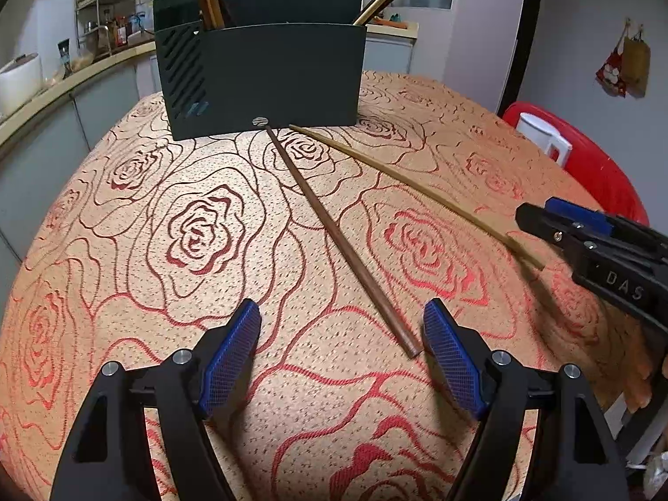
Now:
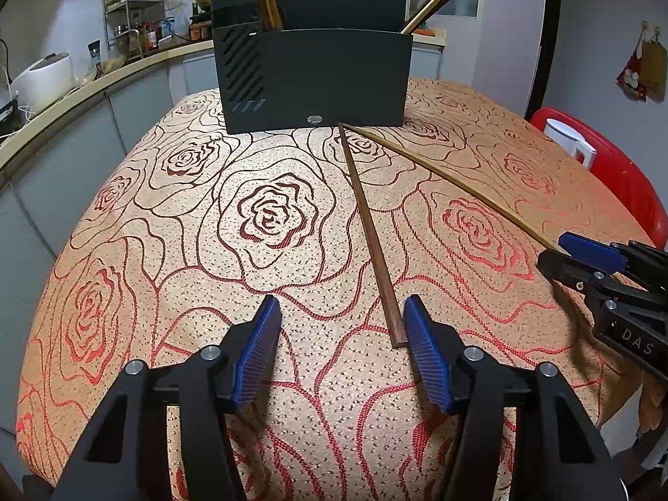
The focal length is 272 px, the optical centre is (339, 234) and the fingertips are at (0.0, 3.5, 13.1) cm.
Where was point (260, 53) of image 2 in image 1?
[201, 54]
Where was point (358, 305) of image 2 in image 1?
[276, 341]
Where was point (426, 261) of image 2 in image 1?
[358, 289]
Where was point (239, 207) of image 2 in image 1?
[170, 226]
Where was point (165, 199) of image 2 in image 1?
[105, 217]
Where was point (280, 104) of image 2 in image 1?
[223, 107]
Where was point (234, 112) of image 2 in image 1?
[177, 117]
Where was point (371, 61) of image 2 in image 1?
[319, 57]
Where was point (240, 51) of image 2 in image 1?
[182, 53]
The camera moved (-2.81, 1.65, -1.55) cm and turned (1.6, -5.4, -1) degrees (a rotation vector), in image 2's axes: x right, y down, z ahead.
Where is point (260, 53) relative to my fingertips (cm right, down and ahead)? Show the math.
Same point in image 1: (201, 54)
Lens distortion: too large to triangulate
Depth by eye ≈ 22.0 cm
Right of the camera ≈ -7.9 cm
Down from the camera ≈ -18.1 cm
Offset = (right, down, depth) - fingertips = (-7.9, -18.1, 22.0) - (0.0, 3.5, 13.1) = (-7.9, -21.6, 8.9) cm
Between the fingers? no
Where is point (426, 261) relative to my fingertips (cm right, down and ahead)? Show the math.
Same point in image 1: (358, 289)
Lens distortion: too large to triangulate
Depth by eye ≈ 15.2 cm
Right of the camera ≈ 5.1 cm
Down from the camera ≈ 1.6 cm
Offset = (right, down, depth) - fingertips = (5.1, 1.6, 15.2) - (0.0, 3.5, 13.1) = (5.1, -1.9, 2.1) cm
Between the fingers? no
